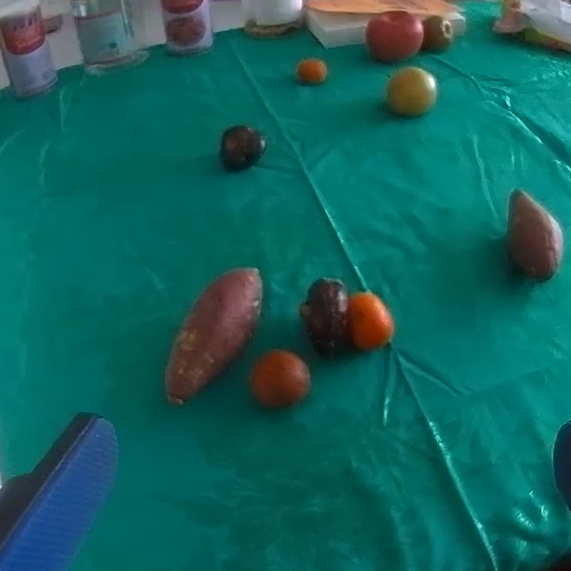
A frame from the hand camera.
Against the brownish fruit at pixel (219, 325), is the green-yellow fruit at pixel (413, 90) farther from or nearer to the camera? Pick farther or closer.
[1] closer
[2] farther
[2]
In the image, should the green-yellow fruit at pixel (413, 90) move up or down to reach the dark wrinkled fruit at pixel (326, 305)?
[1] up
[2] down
[2]
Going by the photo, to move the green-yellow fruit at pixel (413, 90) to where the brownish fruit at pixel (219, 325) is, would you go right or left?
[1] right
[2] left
[2]
